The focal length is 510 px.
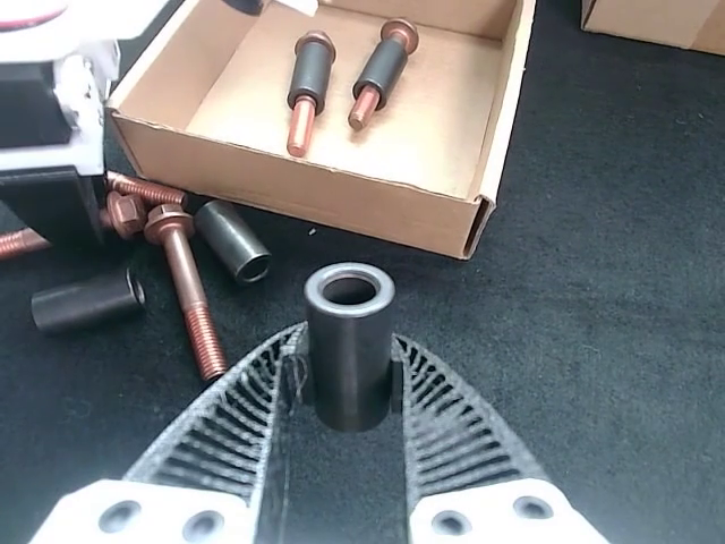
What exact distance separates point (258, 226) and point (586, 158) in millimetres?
162

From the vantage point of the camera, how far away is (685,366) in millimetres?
196

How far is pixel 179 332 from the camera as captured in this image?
8.08 inches

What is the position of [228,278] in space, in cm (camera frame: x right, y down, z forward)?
(-5.3, 0.6, 21.3)

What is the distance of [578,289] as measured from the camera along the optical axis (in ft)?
0.703

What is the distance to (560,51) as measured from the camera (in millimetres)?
296

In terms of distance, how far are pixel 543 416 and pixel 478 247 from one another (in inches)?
2.94

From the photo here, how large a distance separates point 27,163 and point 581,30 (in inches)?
11.72

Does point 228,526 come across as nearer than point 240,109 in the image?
Yes

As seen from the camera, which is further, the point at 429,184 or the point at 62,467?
the point at 429,184

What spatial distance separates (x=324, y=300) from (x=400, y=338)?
28 mm

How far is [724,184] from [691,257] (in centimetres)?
5.3

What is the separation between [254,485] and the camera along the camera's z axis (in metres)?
0.082

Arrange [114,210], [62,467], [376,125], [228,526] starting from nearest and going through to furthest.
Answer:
1. [228,526]
2. [62,467]
3. [114,210]
4. [376,125]

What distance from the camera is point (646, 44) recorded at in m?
0.302

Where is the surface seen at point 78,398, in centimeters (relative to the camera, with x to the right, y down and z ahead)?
(-10.3, 5.0, 19.2)

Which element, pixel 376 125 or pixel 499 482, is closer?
pixel 499 482

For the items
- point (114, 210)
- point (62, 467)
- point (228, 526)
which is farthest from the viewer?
point (114, 210)

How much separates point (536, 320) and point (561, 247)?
0.129 feet

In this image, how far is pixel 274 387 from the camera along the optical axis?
10.6cm

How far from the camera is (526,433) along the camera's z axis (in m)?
0.182

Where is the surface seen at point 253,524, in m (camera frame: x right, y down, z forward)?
(-0.015, 0.037, 0.074)

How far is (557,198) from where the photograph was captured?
240 mm
